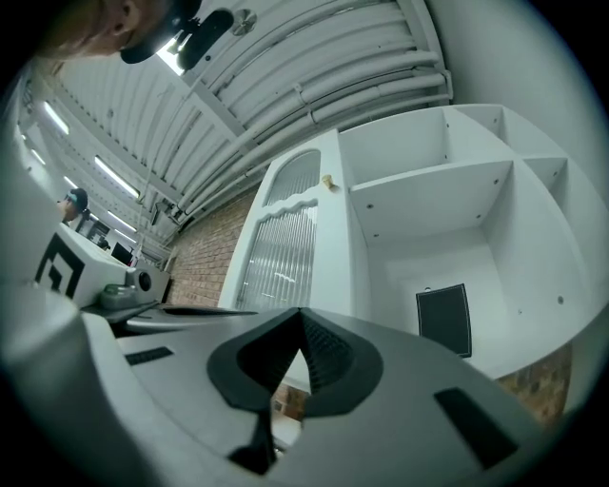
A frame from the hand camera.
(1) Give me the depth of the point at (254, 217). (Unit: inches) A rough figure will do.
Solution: 15in
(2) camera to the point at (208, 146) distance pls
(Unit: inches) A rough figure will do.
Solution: 54in
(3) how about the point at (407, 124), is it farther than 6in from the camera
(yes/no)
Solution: yes
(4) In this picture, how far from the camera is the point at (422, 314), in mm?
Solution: 185mm
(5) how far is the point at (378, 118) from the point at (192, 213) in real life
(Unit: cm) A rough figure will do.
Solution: 254cm
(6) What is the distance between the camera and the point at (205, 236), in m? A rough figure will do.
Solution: 1.51m
